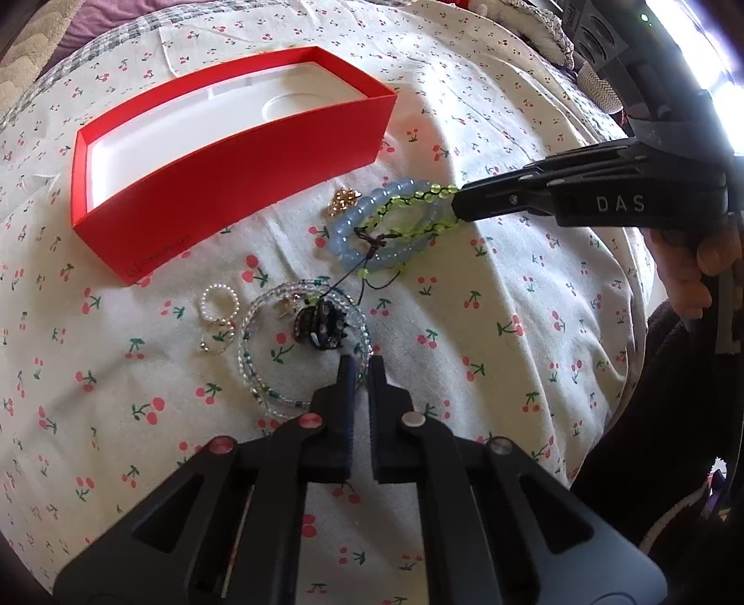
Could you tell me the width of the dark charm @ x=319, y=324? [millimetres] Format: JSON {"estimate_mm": 24}
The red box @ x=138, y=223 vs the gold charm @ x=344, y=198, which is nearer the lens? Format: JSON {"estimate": "red box"}
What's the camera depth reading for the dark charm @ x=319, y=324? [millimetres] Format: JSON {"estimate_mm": 129}
